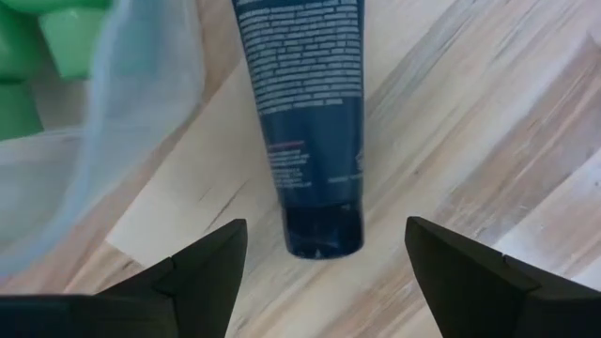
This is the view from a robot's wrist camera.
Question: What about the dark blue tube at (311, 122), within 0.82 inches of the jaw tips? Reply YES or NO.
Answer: NO

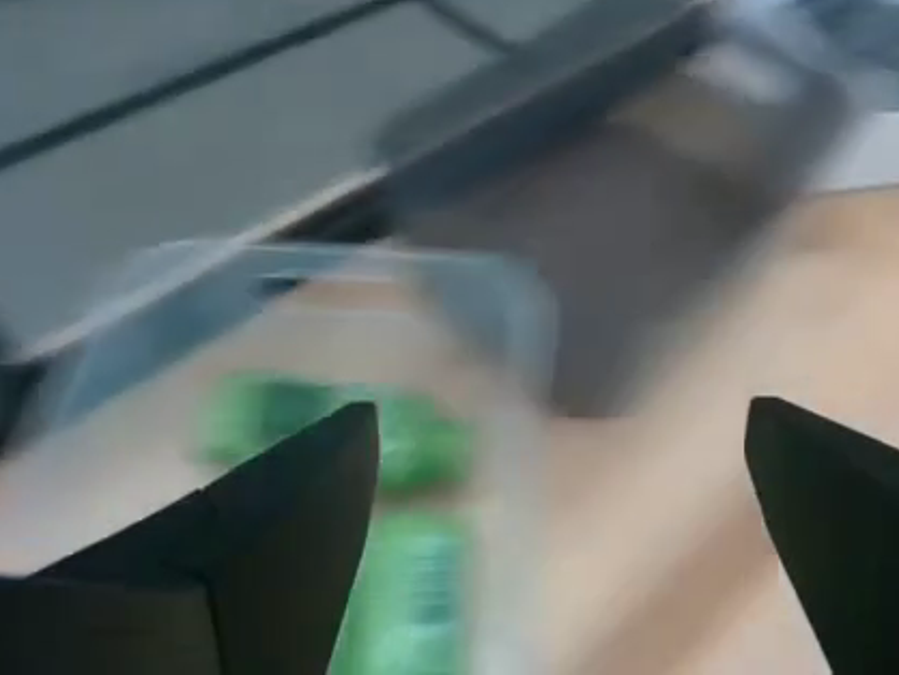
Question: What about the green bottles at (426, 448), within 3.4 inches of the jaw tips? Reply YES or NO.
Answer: NO

